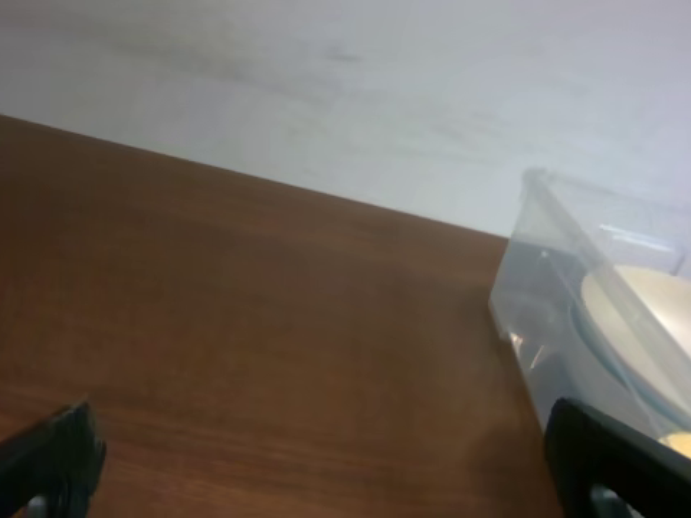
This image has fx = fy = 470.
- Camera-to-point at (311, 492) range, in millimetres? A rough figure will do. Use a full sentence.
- The point at (311, 492) has a depth from the camera of 263 mm.
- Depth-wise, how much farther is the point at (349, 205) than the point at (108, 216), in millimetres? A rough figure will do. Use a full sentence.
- The offset in depth of the point at (349, 205) relative to the point at (108, 216) is 164 mm.
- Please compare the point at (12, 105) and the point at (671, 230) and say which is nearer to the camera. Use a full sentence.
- Of the point at (12, 105) and the point at (671, 230), the camera is closer to the point at (671, 230).
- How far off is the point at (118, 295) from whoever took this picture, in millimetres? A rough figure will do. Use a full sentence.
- The point at (118, 295) appears at a camera distance of 359 mm.
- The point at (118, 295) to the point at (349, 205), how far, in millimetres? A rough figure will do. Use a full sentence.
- The Euclidean distance from the point at (118, 295) to the point at (349, 205) measures 331 mm.
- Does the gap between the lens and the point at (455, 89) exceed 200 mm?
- yes
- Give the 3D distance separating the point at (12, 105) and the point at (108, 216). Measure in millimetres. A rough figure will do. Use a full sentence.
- Measured in 3D, the distance from the point at (12, 105) to the point at (108, 216) is 294 mm.
